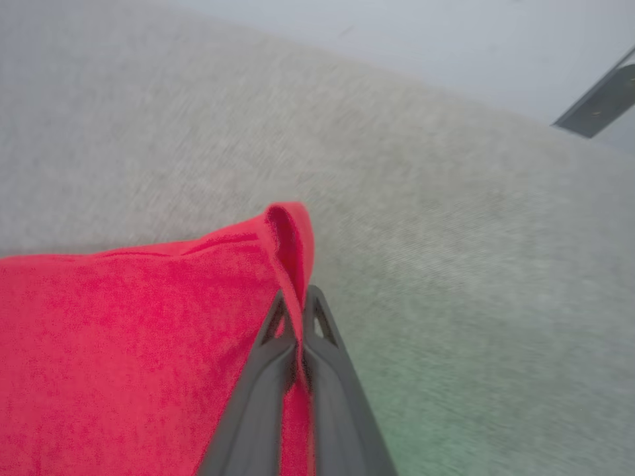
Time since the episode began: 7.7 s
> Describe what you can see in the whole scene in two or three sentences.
My grey gripper fingers are at the edge of a bright red cloth, where its corner is bunched up into a fold. The cloth lies over a mottled grey surface that fills most of the view. Beyond that is a smooth pale area, with part of a dark grey strip at the upper right.
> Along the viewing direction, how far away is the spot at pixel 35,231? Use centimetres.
~14.9 cm.
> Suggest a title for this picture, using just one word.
Grasp
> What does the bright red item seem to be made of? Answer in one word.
Fabric
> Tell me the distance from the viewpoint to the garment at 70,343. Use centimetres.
~12.5 cm.
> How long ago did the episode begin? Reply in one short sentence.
The episode began 7.7 seconds ago.
